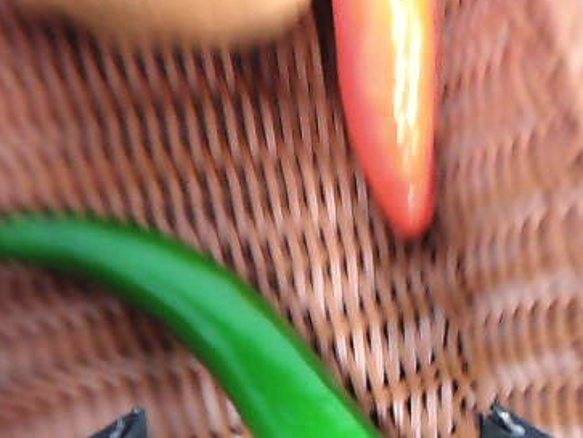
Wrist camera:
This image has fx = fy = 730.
Quick one: depth of the pepper near (275, 379)?
(1) 16.8 cm
(2) 27.9 cm
1
Distance of the surface at (212, 164) from the lens?
(1) 71.2 cm
(2) 21.2 cm
(3) 38.8 cm
(4) 11.6 cm
2
Find the distance between the surface at (283, 71) and the camera.
(1) 22.2 cm
(2) 13.4 cm
(3) 36.9 cm
1
If I'm looking through this camera, how far away is the surface at (277, 122)?
(1) 21.8 cm
(2) 12.5 cm
1
